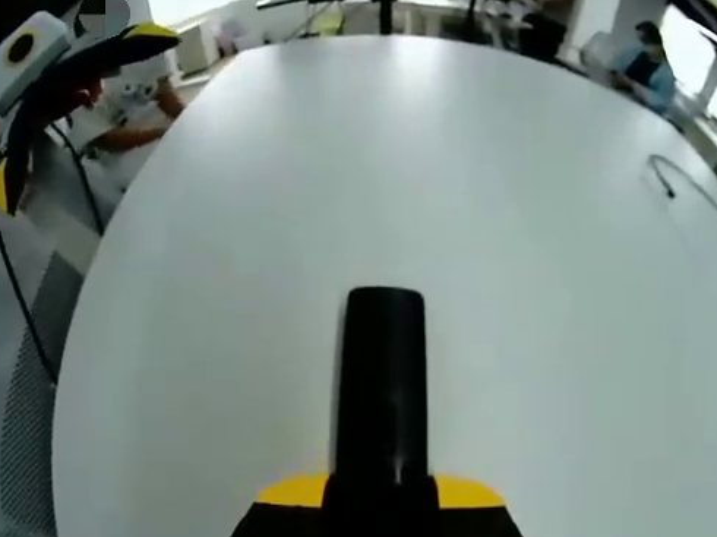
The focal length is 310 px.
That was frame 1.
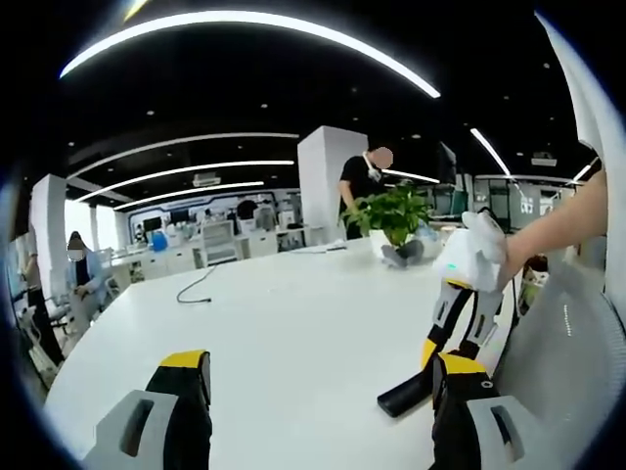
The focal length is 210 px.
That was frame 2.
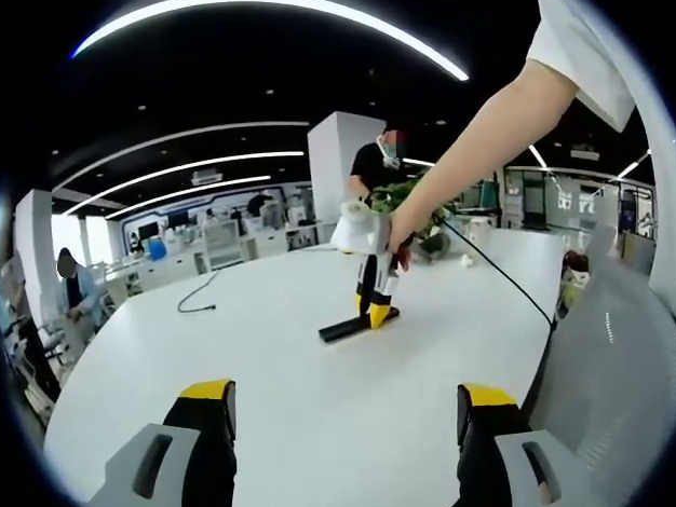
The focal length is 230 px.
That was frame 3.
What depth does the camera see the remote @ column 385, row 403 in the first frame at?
The depth of the remote @ column 385, row 403 in the first frame is 10.6 cm.
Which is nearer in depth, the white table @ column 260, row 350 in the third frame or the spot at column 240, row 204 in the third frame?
The white table @ column 260, row 350 in the third frame and the spot at column 240, row 204 in the third frame differ in depth, and the closer of them is the white table @ column 260, row 350 in the third frame.
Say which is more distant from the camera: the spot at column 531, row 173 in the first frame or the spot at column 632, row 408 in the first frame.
Checking the spot at column 531, row 173 in the first frame against the spot at column 632, row 408 in the first frame, the farther from the camera turns out to be the spot at column 531, row 173 in the first frame.
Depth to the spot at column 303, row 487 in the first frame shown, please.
The scene depth at the spot at column 303, row 487 in the first frame shown is 8.0 cm.
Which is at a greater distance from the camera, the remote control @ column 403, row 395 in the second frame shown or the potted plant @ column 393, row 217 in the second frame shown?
Between the remote control @ column 403, row 395 in the second frame shown and the potted plant @ column 393, row 217 in the second frame shown, the more distant from the lens is the potted plant.
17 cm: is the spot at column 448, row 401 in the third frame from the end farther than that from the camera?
no
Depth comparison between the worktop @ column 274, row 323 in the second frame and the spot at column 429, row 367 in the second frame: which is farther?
When the worktop @ column 274, row 323 in the second frame and the spot at column 429, row 367 in the second frame are compared by camera distance, the farther is the worktop @ column 274, row 323 in the second frame.
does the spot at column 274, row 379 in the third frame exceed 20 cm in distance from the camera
yes
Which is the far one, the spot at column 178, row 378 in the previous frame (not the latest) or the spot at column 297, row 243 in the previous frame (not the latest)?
Given the spot at column 178, row 378 in the previous frame (not the latest) and the spot at column 297, row 243 in the previous frame (not the latest), the farther one from the lens is the spot at column 297, row 243 in the previous frame (not the latest).
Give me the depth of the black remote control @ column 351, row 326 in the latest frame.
Along the camera's viewing axis, the black remote control @ column 351, row 326 in the latest frame is 36.8 cm out.
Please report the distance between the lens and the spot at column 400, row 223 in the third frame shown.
From where the picture was taken, the spot at column 400, row 223 in the third frame shown is about 31.6 cm away.
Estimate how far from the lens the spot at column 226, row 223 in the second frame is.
The z-distance from the camera to the spot at column 226, row 223 in the second frame is 231.2 cm.
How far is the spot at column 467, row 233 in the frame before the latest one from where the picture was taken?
The z-distance from the camera to the spot at column 467, row 233 in the frame before the latest one is 16.2 cm.
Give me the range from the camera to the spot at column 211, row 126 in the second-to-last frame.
The distance from the camera to the spot at column 211, row 126 in the second-to-last frame comes out to 236.3 cm.
